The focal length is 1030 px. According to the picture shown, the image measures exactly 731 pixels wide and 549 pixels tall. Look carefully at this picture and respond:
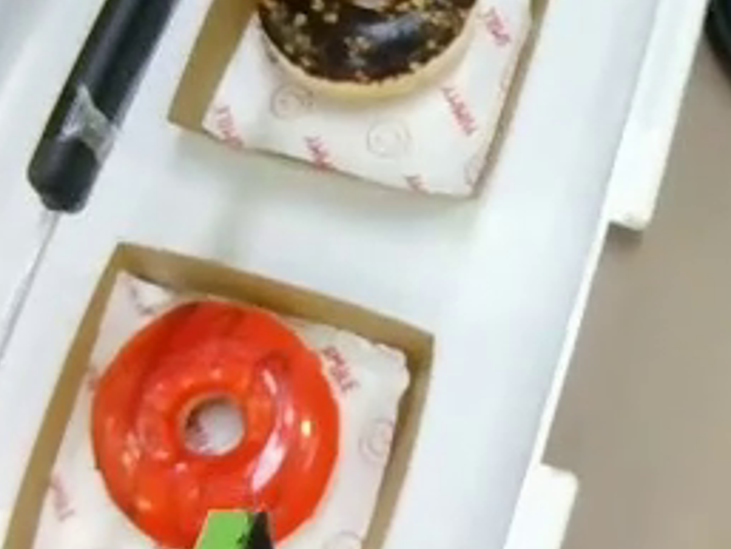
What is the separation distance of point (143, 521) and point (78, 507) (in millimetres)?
40

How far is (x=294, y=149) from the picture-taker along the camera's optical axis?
425mm

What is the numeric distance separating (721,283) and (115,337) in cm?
24.0

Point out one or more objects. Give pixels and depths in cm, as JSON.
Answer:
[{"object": "white tray", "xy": [575, 177], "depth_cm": 41.0}, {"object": "red-glazed donut", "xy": [214, 419], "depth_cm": 37.8}]

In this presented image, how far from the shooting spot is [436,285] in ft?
1.326

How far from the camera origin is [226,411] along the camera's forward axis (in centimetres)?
37.9

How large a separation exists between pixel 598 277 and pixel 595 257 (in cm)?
2.1

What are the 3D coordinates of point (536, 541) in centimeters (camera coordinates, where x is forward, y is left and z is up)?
(35.5, -5.9, -9.6)

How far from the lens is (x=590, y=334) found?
0.399 meters

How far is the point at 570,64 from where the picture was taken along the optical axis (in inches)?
16.75

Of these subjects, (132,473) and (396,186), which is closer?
(132,473)

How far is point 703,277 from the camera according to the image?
40.0cm

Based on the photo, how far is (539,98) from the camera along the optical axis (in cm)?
42.3

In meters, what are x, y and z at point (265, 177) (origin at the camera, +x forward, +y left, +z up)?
(0.424, 0.042, 0.040)

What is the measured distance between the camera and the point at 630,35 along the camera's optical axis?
42.6 cm

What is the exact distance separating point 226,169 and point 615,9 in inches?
7.15

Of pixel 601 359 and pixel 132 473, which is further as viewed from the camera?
pixel 601 359
